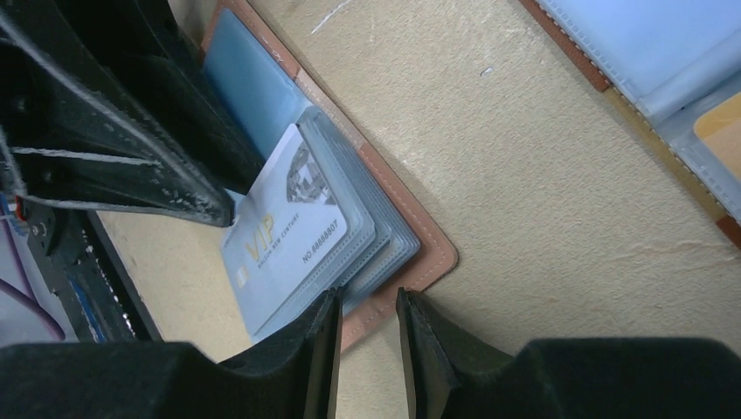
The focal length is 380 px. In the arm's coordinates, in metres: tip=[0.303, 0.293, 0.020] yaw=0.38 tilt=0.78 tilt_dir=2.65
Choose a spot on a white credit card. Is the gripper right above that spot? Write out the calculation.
White credit card: pixel (289, 227)
Where the gripper would land: (372, 281)
Gap right in the image ~ -0.035 m
Gap up in the image ~ 0.018 m
Image right, in the arm's axes = (cos(yaw), sin(yaw)) = (cos(0.38), sin(0.38)) = (0.929, 0.371)
Image up, in the arm's axes = (-sin(yaw), cos(yaw)) = (-0.371, 0.929)
Move = gap right * image right + gap up * image up = -0.035 * (0.929, 0.371) + 0.018 * (-0.371, 0.929) = (-0.039, 0.004) m
Goal = tip + move = (0.303, 0.293) + (-0.039, 0.004) = (0.264, 0.297) m
Distance to move = sqrt((-0.039)**2 + 0.004**2) = 0.039 m
Lined up (within 0.02 m)? 0.039 >= 0.02, so no
